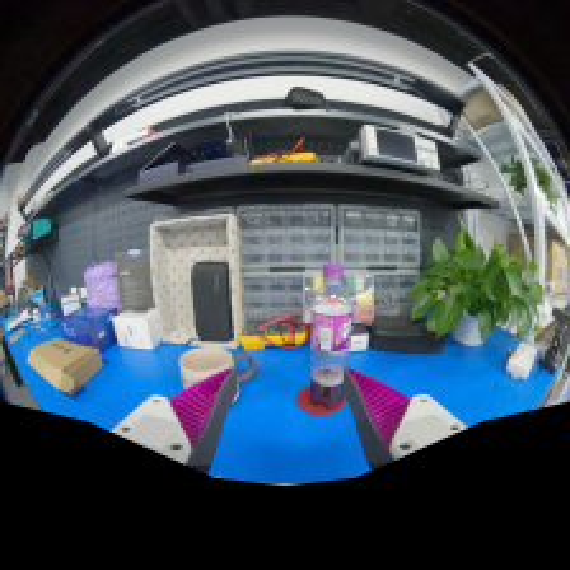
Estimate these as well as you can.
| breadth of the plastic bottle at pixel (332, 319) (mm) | 55 |
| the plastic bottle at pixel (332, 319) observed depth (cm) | 29 |
